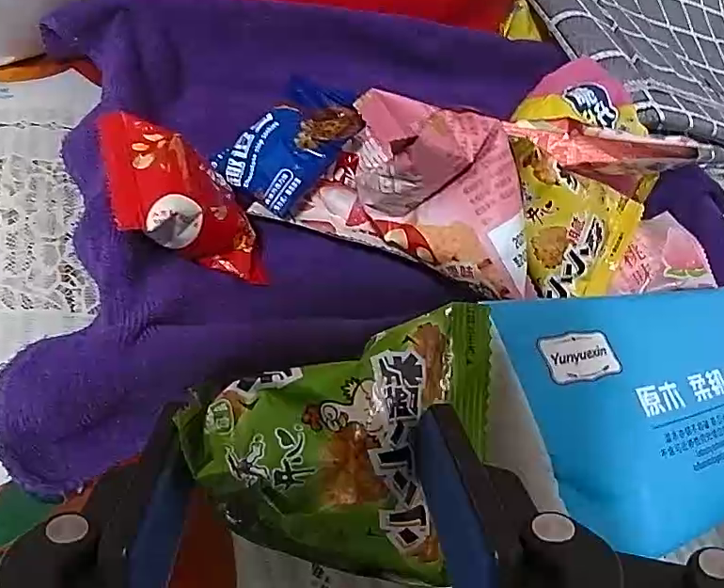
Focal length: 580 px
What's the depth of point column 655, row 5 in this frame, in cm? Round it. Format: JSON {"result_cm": 45}
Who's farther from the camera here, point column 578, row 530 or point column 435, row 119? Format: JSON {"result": "point column 435, row 119"}
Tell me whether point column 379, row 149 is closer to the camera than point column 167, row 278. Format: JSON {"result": false}
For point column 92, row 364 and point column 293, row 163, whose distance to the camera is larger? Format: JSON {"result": "point column 293, row 163"}
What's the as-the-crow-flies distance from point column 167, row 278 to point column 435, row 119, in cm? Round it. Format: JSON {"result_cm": 10}
